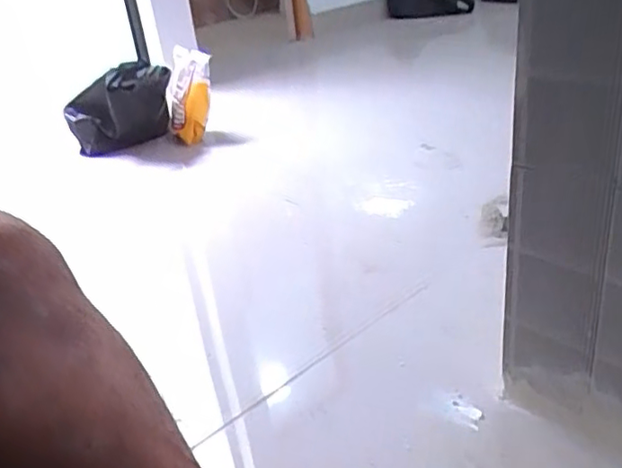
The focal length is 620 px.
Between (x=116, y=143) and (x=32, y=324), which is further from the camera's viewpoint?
(x=116, y=143)

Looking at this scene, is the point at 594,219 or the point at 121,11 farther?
the point at 121,11

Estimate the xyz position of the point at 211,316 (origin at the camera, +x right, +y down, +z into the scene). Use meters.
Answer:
(-0.340, 0.281, 2.137)

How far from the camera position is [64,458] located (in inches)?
16.02

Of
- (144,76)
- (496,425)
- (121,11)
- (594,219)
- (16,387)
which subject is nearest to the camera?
(16,387)

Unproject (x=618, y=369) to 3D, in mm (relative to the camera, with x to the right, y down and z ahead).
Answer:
(278, 122, 565)

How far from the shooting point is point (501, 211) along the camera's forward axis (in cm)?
109.7

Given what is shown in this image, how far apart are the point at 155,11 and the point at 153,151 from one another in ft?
2.038

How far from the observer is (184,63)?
5.301ft

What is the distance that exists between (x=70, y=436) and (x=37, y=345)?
0.073m

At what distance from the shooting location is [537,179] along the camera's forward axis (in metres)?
0.580

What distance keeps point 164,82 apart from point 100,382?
1.279 metres

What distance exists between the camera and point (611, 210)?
0.536 m

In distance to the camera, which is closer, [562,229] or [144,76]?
[562,229]

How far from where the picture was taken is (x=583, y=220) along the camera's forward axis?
22.14 inches

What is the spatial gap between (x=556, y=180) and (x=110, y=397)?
1.390 ft

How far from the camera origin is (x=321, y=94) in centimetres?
275.0

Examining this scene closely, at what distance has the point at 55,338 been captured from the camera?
45.4 cm

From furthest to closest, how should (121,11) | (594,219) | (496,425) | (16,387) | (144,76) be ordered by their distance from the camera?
(121,11) > (144,76) > (496,425) > (594,219) > (16,387)

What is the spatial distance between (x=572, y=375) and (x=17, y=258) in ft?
1.674

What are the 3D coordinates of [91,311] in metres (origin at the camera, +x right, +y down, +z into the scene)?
(-0.175, 0.062, 0.497)

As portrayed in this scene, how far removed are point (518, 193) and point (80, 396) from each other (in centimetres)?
41.9

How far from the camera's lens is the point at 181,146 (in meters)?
1.643
